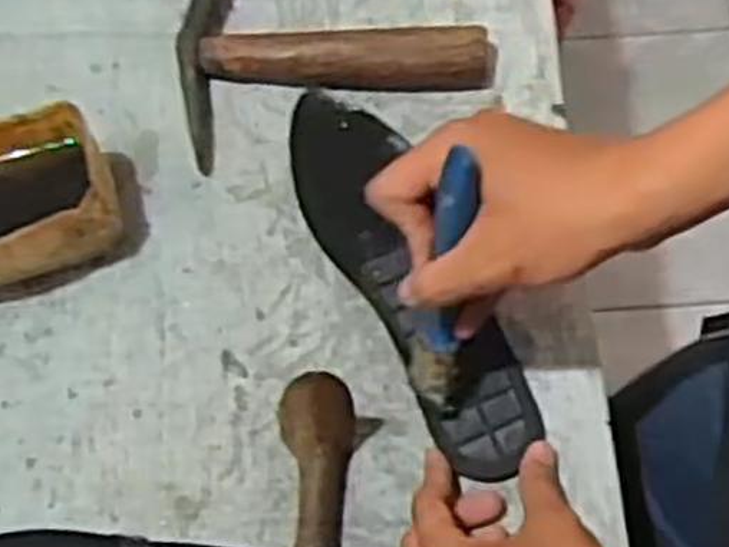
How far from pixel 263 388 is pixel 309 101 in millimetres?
175

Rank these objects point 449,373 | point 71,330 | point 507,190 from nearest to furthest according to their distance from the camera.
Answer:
point 507,190 → point 449,373 → point 71,330

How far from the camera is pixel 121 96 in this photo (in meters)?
0.667

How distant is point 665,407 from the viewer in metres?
0.661

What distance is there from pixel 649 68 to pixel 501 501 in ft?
3.594

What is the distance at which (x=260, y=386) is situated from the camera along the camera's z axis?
599 millimetres

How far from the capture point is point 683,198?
442 mm

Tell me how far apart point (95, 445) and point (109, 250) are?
10.8 centimetres

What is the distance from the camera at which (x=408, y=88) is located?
2.169ft

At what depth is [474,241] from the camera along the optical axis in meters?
0.477

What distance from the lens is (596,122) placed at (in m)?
1.481

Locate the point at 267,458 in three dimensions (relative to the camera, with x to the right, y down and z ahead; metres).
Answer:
(-0.051, 0.098, 0.586)

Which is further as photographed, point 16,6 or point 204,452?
point 16,6

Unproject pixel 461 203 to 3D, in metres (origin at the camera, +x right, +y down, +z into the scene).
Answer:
(0.041, -0.030, 0.474)

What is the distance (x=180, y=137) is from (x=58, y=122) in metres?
0.074

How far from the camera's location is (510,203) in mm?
466

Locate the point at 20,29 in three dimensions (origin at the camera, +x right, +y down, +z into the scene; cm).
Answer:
(-21.3, -15.1, 68.9)

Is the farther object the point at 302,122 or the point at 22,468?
the point at 302,122

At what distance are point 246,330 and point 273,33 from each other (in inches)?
7.25

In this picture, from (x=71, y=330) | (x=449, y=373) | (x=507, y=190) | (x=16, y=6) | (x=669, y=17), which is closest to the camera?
(x=507, y=190)

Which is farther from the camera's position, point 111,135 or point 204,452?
point 111,135

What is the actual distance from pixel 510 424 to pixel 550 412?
2.5 centimetres

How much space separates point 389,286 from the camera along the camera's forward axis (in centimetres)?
61.8
